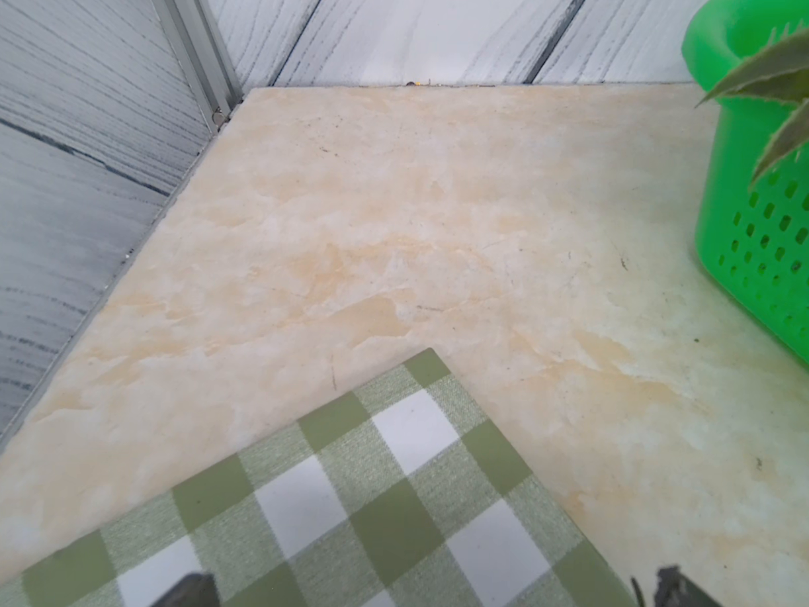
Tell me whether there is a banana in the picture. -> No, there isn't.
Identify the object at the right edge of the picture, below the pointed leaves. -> It is a bright green plastic basket or pot with small holes in its side.
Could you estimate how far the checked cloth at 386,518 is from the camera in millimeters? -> roughly 152 millimetres
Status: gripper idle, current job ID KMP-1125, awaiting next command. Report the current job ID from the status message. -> KMP-1125
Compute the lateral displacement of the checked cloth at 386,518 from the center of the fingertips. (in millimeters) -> left by 11 millimetres
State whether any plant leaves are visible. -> Yes, some pointed leaves are visible.
